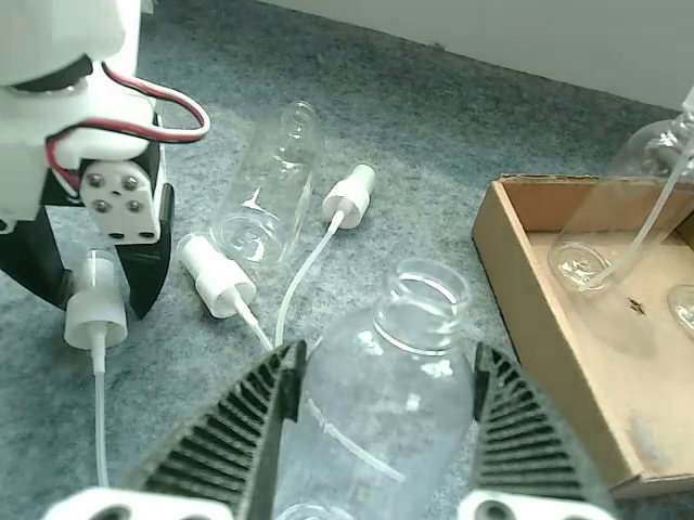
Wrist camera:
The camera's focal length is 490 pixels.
Looking through the camera, the loose bottle at [272, 179] is about 29 cm away.
Of the surface at [206, 365] and the surface at [486, 300], the more distant from the viewpoint is the surface at [486, 300].
Between the surface at [291, 338] and the surface at [169, 155], the one closer to the camera is the surface at [291, 338].
Seen from the camera, the surface at [364, 274] lies at a depth of 26 cm.
